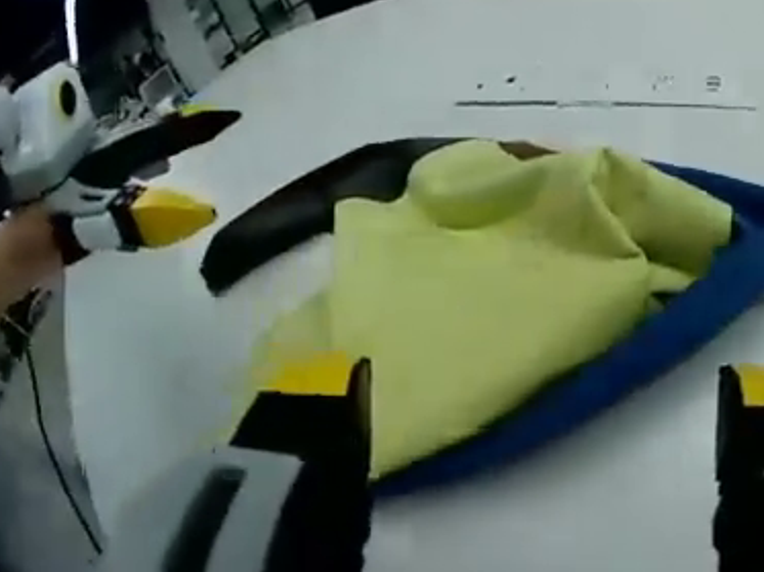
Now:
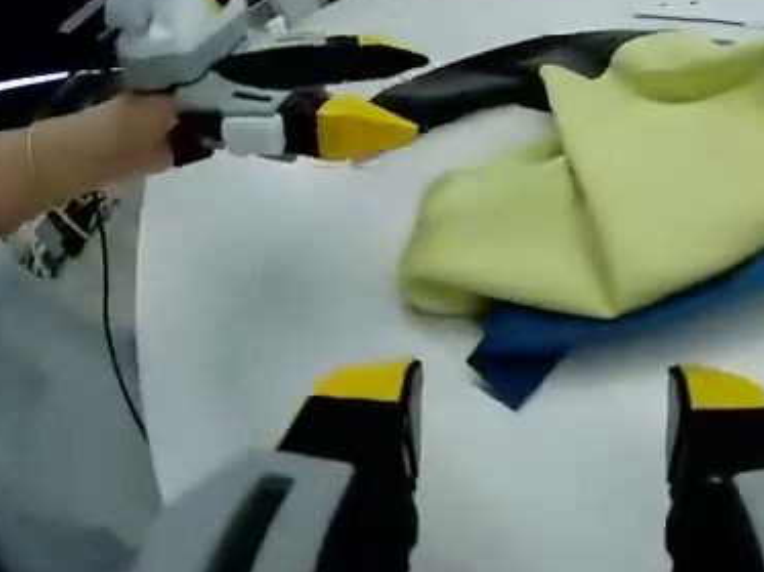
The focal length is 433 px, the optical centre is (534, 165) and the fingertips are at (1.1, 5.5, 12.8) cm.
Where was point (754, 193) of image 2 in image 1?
[510, 349]
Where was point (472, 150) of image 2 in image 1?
[295, 288]
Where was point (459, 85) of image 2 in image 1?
[284, 215]
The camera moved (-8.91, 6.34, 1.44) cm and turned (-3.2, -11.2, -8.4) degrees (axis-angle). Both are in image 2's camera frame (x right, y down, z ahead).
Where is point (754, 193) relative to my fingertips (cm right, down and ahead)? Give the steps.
Same point in image 1: (510, 349)
Lens distortion: too large to triangulate
Estimated depth ~ 17.2 cm
Right of the camera ~ 9.6 cm
Down from the camera ~ 1.2 cm
From the fingertips = (right, down, depth) - fingertips = (9.6, 1.2, 17.2) - (1.1, 5.5, 12.8) = (8.5, -4.3, 4.4) cm
Between the fingers? no
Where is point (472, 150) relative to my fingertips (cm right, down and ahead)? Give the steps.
Same point in image 1: (295, 288)
Lens distortion: too large to triangulate
Estimated depth ~ 30.4 cm
Right of the camera = (x - centre x) * depth / focal length = (472 - 534) * 30.4 / 433 = -4.4 cm
Down from the camera = (y - centre y) * depth / focal length = (150 - 165) * 30.4 / 433 = -1.1 cm
From the fingertips = (right, down, depth) - fingertips = (-4.4, -1.1, 30.4) - (1.1, 5.5, 12.8) = (-5.5, -6.6, 17.6) cm
Between the fingers? no
